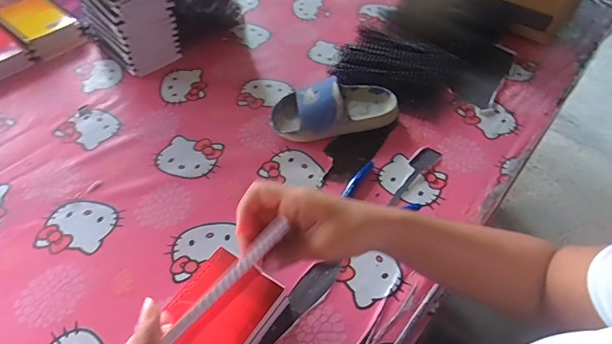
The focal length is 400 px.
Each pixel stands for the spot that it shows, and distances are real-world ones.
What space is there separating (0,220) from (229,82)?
1.180 ft

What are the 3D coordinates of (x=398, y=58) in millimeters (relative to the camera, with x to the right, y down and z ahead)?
(145, -180, 640)

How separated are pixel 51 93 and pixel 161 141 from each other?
0.216m

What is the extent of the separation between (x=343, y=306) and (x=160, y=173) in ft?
0.931

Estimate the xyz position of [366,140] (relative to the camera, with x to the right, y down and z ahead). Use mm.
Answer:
(85, -44, 569)

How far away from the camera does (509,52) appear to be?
2.327ft

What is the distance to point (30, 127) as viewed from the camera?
1.801ft

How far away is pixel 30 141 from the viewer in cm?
53.2

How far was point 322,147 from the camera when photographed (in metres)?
0.542

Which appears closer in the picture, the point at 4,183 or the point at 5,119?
the point at 4,183

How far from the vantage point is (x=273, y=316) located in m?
0.394

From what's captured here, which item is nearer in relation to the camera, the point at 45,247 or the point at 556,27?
the point at 45,247

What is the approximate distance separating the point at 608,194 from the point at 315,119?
161.6cm

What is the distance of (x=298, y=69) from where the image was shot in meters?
0.678

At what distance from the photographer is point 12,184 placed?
1.593ft

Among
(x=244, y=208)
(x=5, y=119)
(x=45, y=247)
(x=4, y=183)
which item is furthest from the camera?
(x=5, y=119)

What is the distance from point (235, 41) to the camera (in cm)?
70.7

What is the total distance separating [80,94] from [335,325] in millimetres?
509

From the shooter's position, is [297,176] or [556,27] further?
[556,27]

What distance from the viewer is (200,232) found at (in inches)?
17.85

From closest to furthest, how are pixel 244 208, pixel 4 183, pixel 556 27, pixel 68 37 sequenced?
1. pixel 244 208
2. pixel 4 183
3. pixel 68 37
4. pixel 556 27

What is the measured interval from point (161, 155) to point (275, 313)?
0.880 ft

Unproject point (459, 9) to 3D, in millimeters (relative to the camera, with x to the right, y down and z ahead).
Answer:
(256, -272, 684)
